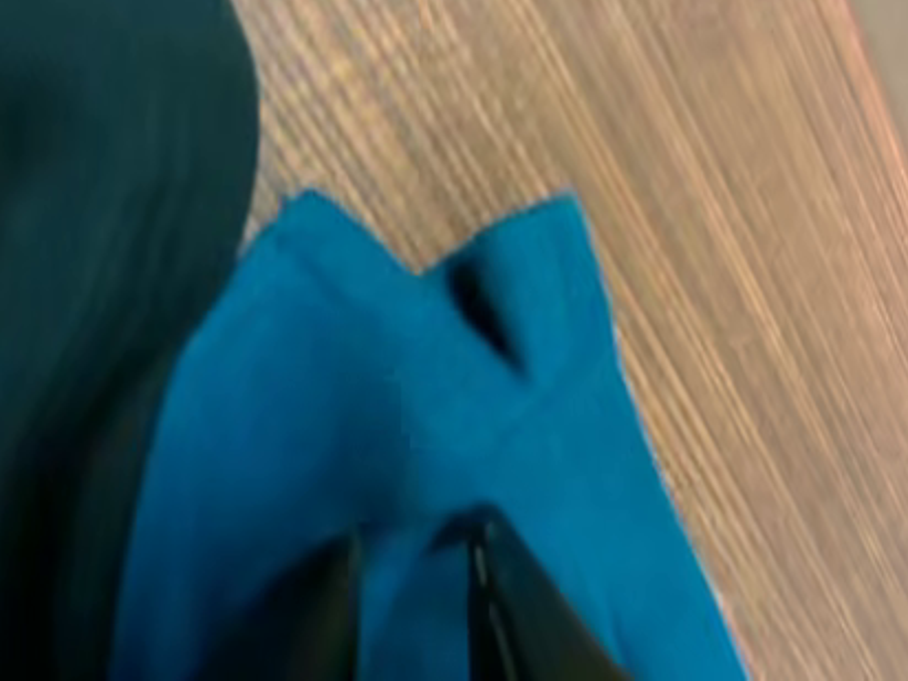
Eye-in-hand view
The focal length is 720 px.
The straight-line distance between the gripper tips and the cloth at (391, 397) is 2 centimeters.
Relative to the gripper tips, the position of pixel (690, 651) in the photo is lower.
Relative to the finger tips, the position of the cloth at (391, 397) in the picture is higher.
